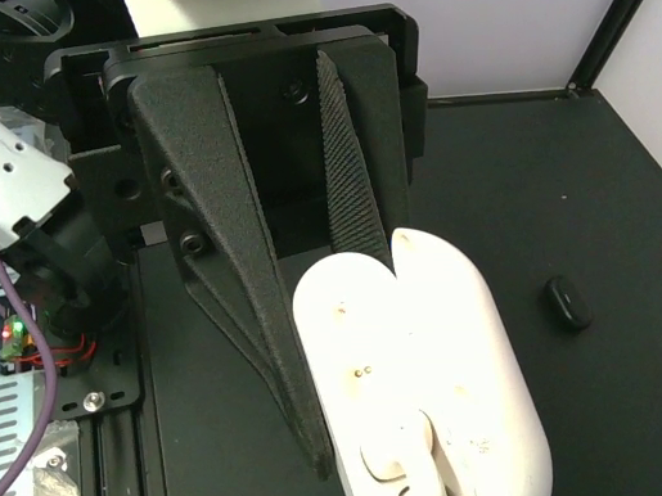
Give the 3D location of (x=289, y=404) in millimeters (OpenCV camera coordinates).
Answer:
(-8, 33, 121)

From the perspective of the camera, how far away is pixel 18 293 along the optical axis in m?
0.44

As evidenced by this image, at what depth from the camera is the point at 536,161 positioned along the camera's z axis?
0.74 metres

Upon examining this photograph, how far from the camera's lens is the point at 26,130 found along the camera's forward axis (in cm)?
43.7

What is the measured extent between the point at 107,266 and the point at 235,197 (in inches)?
13.50

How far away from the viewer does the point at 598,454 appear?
0.51 meters

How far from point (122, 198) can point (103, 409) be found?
0.37 metres

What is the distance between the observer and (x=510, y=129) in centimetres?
77.5

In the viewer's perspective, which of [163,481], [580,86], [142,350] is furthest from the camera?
[580,86]

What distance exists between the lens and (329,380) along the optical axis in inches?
4.49

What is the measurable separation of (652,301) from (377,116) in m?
0.62

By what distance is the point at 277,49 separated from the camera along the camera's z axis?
13.7cm

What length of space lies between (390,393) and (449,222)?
0.56 metres

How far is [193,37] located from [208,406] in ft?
1.33

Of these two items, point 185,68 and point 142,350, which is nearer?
point 185,68

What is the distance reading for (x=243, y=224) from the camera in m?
0.12

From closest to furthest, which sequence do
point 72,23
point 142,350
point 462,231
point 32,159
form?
point 72,23
point 32,159
point 142,350
point 462,231

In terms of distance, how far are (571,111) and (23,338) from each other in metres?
0.76

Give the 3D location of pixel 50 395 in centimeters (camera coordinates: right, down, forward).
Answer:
(-19.5, 10.3, 41.9)

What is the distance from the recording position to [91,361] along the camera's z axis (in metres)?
0.50

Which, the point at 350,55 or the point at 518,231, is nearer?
the point at 350,55

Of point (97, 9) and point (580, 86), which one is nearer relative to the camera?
point (97, 9)

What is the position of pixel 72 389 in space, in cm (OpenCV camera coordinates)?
(-20.9, 11.6, 48.4)
